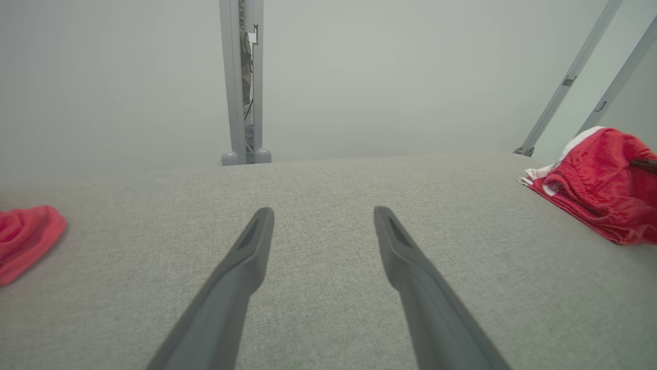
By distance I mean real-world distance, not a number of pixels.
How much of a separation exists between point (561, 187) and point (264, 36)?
557mm

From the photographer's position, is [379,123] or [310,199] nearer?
[310,199]

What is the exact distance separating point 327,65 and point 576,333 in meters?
0.561

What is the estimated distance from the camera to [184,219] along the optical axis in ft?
0.758

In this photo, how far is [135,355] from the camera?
0.137 m

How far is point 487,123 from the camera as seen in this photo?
2.678 ft

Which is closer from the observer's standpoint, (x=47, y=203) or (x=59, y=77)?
(x=47, y=203)

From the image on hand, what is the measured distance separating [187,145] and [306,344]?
0.527 meters

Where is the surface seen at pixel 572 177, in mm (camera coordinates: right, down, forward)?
(351, -3, 351)

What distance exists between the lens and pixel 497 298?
0.649 feet

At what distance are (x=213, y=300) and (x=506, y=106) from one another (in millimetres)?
980

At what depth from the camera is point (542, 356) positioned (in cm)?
16.5

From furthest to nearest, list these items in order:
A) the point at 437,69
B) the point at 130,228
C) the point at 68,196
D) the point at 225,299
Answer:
the point at 437,69 > the point at 68,196 > the point at 130,228 > the point at 225,299

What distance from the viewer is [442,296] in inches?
2.47

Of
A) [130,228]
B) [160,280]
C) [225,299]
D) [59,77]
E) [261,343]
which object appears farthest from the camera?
[59,77]

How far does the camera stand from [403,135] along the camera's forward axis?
0.744 meters

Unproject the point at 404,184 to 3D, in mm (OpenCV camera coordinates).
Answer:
(100, 7, 332)

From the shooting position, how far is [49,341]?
0.135 metres

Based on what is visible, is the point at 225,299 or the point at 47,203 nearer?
the point at 225,299

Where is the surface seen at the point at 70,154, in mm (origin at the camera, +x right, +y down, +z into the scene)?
(-508, -48, 485)

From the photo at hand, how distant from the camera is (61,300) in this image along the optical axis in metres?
0.156

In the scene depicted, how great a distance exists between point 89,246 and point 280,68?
1.490 feet

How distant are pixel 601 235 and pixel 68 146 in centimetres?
87.2
